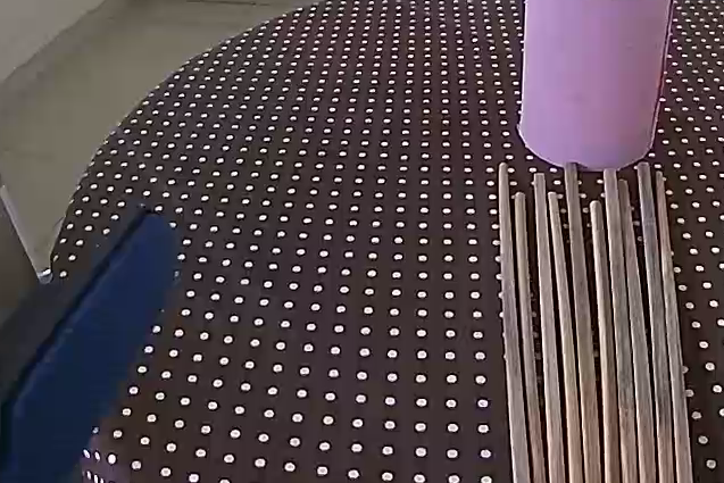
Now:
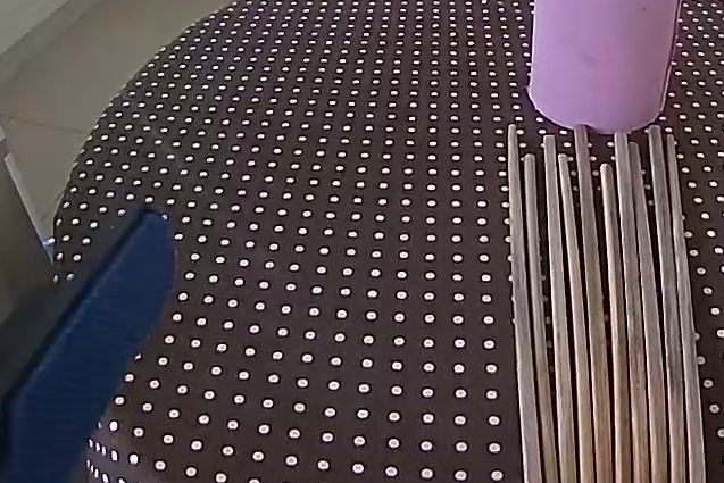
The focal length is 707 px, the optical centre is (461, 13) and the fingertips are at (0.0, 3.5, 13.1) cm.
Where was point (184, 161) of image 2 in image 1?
[180, 199]
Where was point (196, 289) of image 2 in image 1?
[192, 325]
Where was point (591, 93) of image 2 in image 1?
[580, 131]
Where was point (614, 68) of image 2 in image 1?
[602, 107]
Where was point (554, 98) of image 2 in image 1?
[543, 136]
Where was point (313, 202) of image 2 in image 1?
[306, 240]
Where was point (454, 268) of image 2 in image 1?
[446, 304]
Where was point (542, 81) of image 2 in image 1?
[532, 119]
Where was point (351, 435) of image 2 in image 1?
[346, 468]
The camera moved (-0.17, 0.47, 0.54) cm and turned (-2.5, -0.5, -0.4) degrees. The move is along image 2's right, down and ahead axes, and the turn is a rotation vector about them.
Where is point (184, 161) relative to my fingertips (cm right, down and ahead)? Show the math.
Same point in image 1: (180, 199)
Lens distortion: too large to triangulate
Depth: about 34.5 cm
Right of the camera: about -14.6 cm
Down from the camera: about 7.8 cm
From the fingertips = (right, down, depth) - fingertips = (-14.6, 7.8, 34.5) - (0.0, 3.5, 13.1) = (-14.6, 4.3, 21.4) cm
Between the fingers? no
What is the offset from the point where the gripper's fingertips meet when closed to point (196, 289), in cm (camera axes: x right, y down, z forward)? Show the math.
Same point in image 1: (192, 325)
Lens distortion: too large to triangulate
Depth: about 26.9 cm
Right of the camera: about -11.3 cm
Down from the camera: about 11.7 cm
From the fingertips = (right, down, depth) - fingertips = (-11.3, 11.7, 26.9) - (0.0, 3.5, 13.1) = (-11.3, 8.2, 13.8) cm
Between the fingers? no
